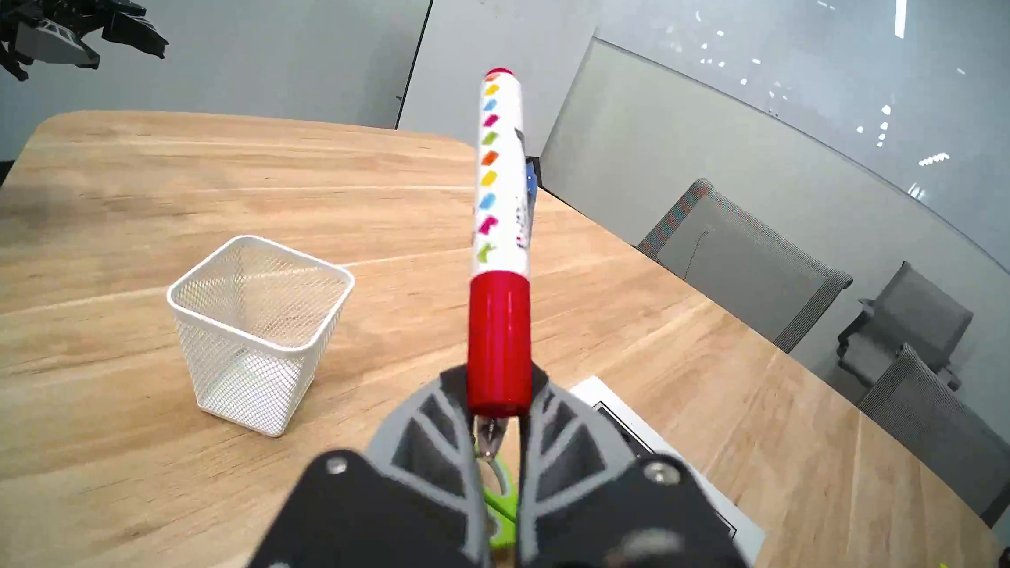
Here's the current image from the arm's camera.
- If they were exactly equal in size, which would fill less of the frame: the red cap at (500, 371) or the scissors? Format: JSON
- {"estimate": "the scissors"}
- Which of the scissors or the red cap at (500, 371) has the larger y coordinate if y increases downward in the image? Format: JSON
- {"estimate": "the scissors"}
